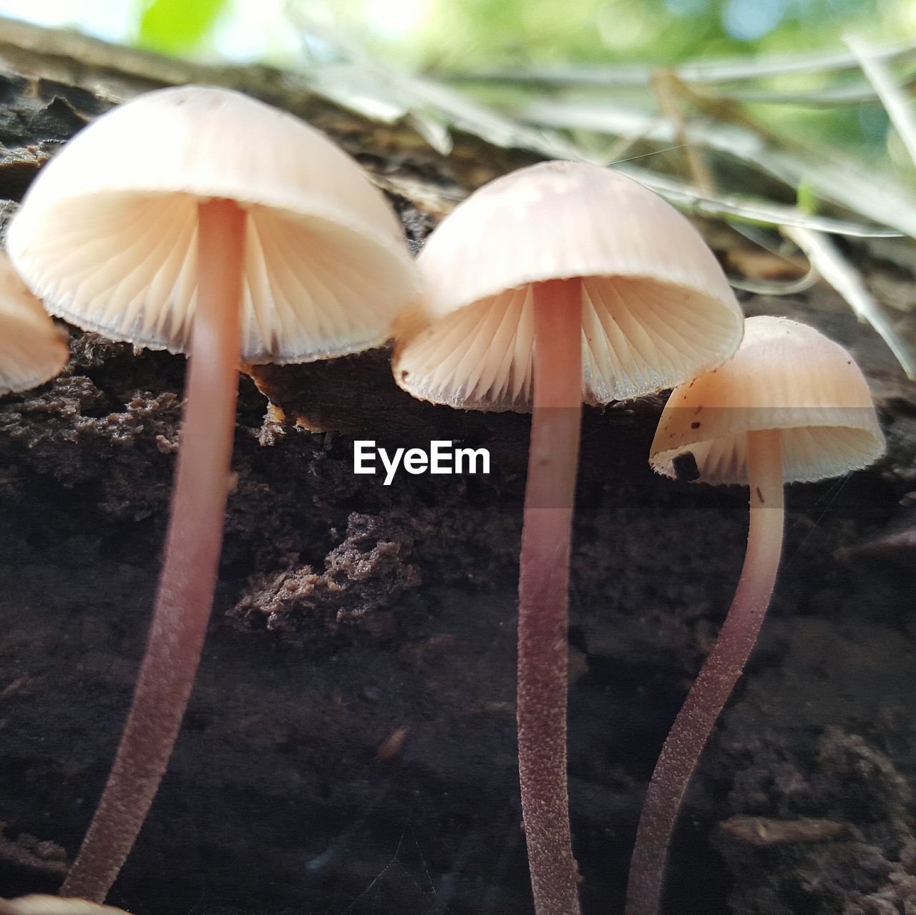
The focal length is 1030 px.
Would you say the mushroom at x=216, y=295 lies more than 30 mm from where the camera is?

Yes

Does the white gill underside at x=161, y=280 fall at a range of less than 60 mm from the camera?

No

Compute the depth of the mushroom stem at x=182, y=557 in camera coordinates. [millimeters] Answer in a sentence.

The distance from the camera to the mushroom stem at x=182, y=557 is 73 mm.

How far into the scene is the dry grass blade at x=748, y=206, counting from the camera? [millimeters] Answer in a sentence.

From the viewpoint of this photo, the dry grass blade at x=748, y=206 is 113 mm away.

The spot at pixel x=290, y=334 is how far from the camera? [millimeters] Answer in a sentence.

The spot at pixel x=290, y=334 is at a depth of 85 mm.

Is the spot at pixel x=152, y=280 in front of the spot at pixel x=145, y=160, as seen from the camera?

No

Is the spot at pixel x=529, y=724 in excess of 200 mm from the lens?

No

